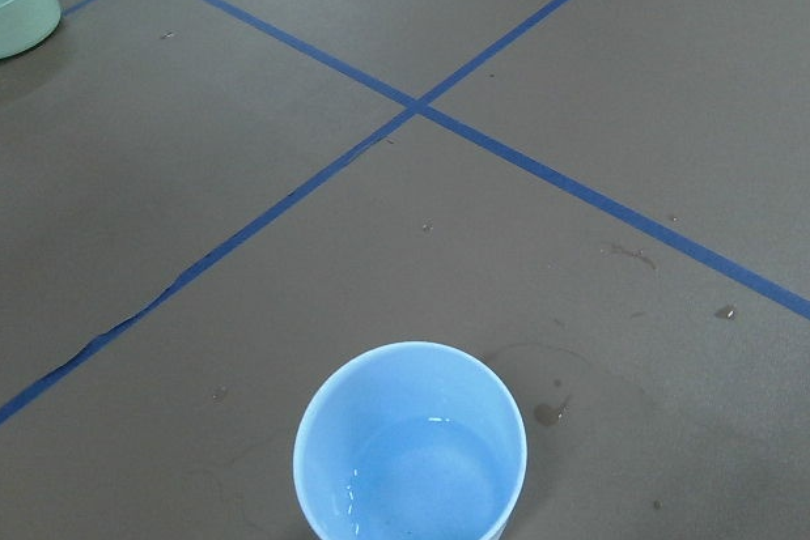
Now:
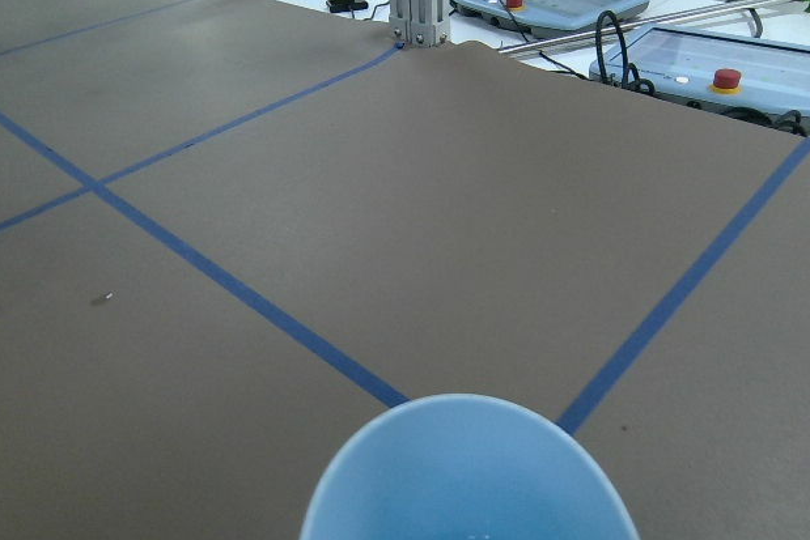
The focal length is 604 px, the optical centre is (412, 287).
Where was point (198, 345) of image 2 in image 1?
[230, 56]
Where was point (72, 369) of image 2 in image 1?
[153, 73]
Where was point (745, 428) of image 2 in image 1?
[569, 74]
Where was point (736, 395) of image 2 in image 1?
[571, 58]
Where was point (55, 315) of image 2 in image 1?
[138, 47]
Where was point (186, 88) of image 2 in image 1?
out of view
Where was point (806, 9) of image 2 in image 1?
out of view
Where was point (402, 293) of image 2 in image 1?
[366, 18]
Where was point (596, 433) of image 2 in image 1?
[473, 82]
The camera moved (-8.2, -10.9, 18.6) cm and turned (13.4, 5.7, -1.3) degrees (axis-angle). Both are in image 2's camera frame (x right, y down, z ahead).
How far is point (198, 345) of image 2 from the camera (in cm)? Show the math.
Match in image 1: (230, 56)
Lens distortion: small
Corrected for the turn = (230, 56) rotated by (-13.4, -5.7, 1.3) degrees = (179, 198)
Shift in y = 198 − 345 = -147 px
Pixels from centre = 198 − 287 = -89 px
Depth = (focal length × move down − pixels from centre × move ahead) ÷ shift = (604 × (-10.9) − (-89) × 18.6) ÷ (-147) = (-6583.6 − (-1655.4)) ÷ (-147) = -4928.2 ÷ (-147) = 33.5 cm
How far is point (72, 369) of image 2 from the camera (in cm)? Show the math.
Match in image 1: (153, 73)
Lens distortion: small
Corrected for the turn = (153, 73) rotated by (-13.4, -5.7, 1.3) degrees = (99, 210)
Shift in y = 210 − 369 = -159 px
Pixels from centre = 210 − 287 = -77 px
Depth = (focal length × move down − pixels from centre × move ahead) ÷ shift = (604 × (-10.9) − (-77) × 18.6) ÷ (-159) = (-6583.6 − (-1432.2)) ÷ (-159) = -5151.4 ÷ (-159) = 32.4 cm
